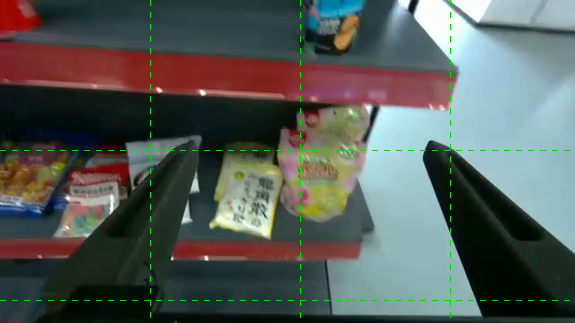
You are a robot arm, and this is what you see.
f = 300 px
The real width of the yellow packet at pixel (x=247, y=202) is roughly 119 millimetres.
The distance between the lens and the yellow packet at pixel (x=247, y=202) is 656 millimetres.
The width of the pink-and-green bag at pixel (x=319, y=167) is 155 millimetres.
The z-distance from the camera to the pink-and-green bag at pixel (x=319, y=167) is 591 millimetres.
